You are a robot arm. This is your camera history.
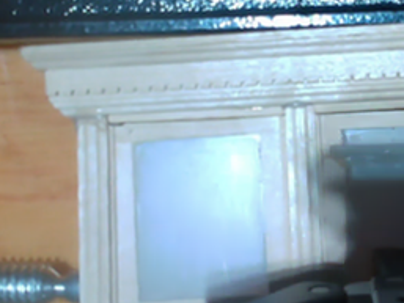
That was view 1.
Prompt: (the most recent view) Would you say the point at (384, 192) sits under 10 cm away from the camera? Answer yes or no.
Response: No.

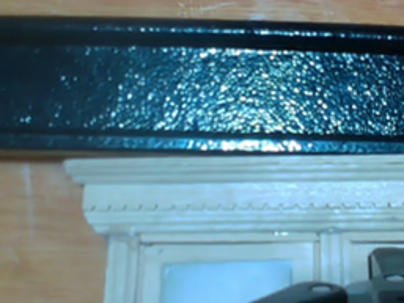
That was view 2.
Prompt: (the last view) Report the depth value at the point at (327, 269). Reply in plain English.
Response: It's roughly 21.3 cm from the lens.

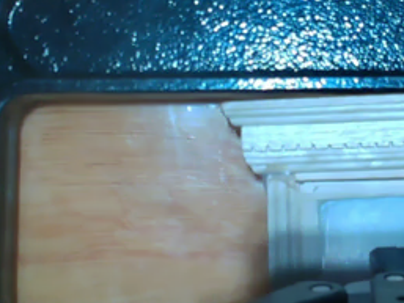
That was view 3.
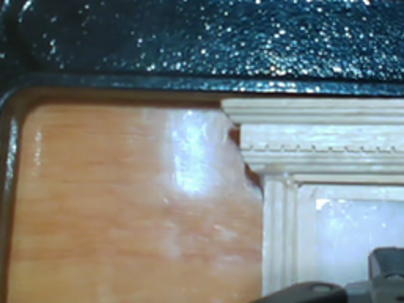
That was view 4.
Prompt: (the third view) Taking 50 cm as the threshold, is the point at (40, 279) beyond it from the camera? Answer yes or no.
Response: No.

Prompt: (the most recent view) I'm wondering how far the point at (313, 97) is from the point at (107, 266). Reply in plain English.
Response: Around 9.1 cm, point to point.

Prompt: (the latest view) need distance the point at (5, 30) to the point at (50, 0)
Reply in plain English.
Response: Around 1.8 cm.

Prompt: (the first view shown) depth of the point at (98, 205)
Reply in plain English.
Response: It's roughly 22.4 cm from the lens.

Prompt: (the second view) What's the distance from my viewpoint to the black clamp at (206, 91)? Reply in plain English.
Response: About 23.1 cm.

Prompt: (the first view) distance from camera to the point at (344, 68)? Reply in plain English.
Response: 20.5 cm.

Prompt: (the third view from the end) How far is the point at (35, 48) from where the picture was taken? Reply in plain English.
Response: Maybe 23.9 cm.

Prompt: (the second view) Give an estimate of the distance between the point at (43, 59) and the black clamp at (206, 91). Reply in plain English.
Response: Roughly 5.5 cm in a straight line.

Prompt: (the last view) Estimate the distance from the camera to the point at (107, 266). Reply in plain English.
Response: 24.6 cm, roughly.

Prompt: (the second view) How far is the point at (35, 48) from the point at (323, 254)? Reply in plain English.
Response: 11.5 cm or so.

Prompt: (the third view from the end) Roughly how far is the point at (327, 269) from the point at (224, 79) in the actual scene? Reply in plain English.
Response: I'd say 6.9 cm.

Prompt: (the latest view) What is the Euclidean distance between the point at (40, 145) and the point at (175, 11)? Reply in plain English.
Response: Best guess: 6.5 cm.

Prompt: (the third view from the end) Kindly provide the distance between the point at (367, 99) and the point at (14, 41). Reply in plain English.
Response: My estimate is 11.7 cm.

